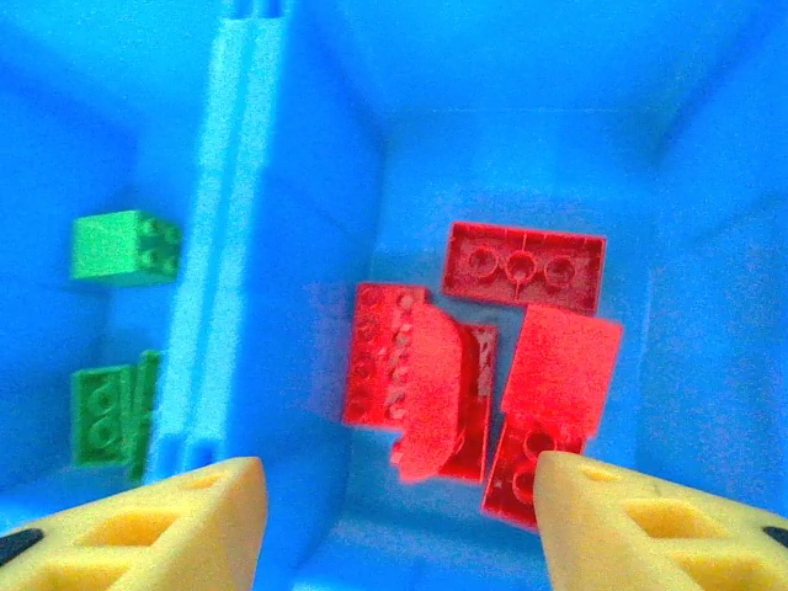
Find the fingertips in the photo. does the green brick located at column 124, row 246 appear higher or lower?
higher
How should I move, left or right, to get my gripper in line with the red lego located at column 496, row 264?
right
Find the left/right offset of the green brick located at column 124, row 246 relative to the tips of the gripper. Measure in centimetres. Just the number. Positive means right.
-13.6
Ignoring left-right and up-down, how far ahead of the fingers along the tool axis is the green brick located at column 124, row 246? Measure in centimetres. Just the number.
15.7
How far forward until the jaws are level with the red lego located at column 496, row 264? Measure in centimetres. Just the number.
12.3
